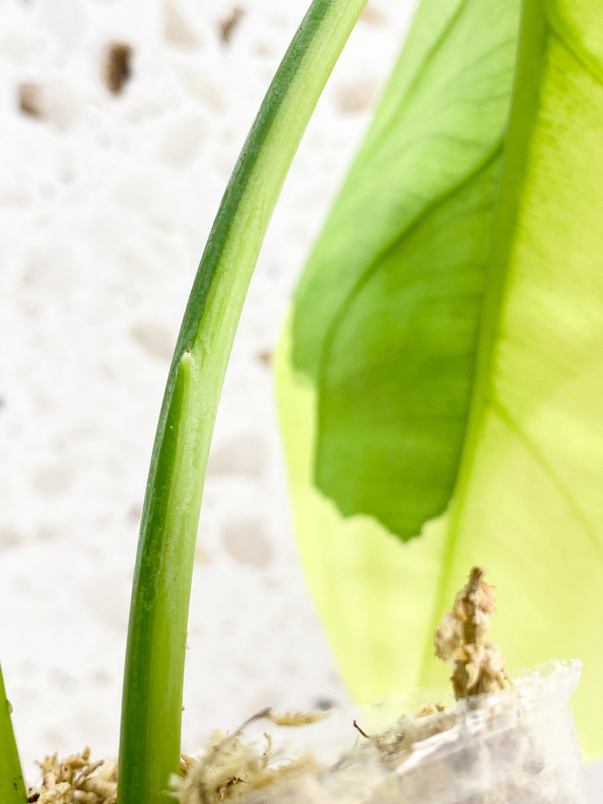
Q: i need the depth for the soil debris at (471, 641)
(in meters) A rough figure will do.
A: Roughly 0.14 m.
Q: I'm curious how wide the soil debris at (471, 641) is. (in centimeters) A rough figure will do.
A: 1 cm
